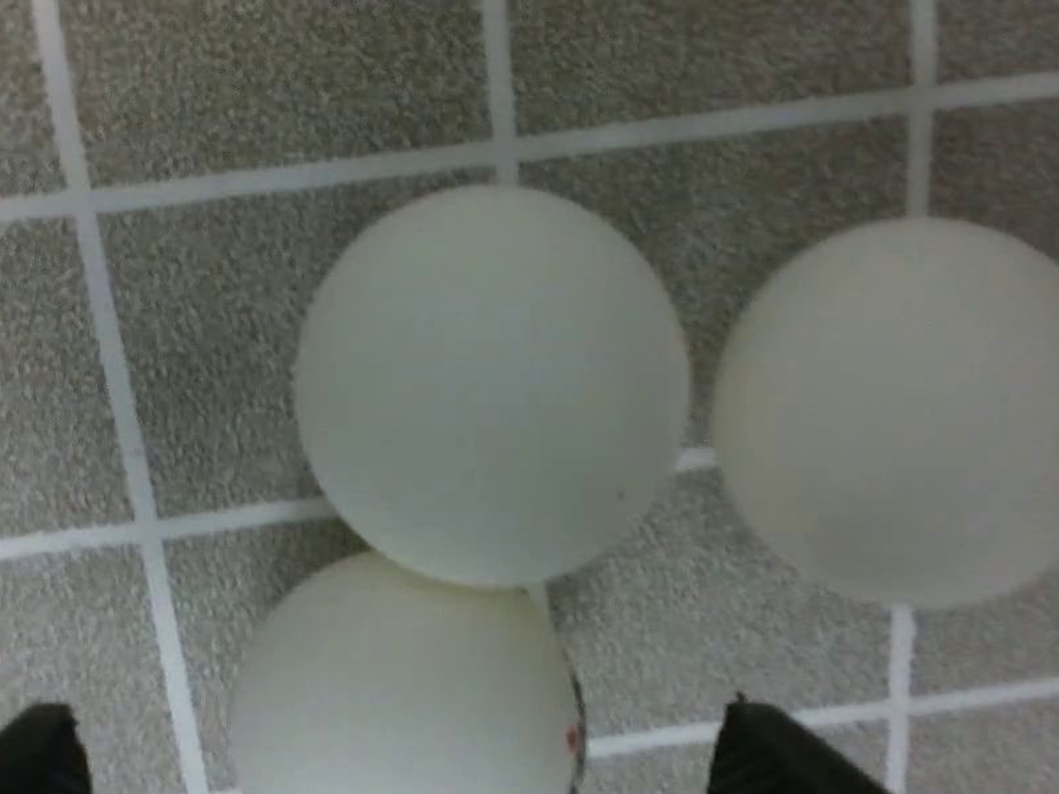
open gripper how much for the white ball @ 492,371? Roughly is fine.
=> To grasp the white ball @ 492,371, the gripper must open about 4cm.
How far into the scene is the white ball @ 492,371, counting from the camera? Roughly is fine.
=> The white ball @ 492,371 is at a depth of 11cm.
